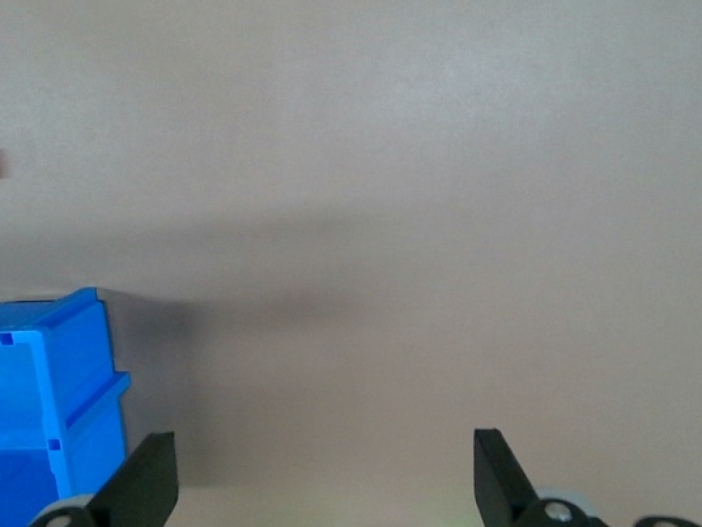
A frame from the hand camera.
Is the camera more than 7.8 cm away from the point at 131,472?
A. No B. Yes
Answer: B.
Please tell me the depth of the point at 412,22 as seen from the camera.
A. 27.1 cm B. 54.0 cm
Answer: B.
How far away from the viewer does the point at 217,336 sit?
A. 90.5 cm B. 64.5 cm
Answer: B.
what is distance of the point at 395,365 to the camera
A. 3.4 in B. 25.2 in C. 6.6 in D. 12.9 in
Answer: B.
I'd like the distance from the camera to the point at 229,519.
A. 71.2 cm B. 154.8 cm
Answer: A.
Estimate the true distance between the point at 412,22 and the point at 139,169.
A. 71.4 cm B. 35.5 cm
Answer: B.
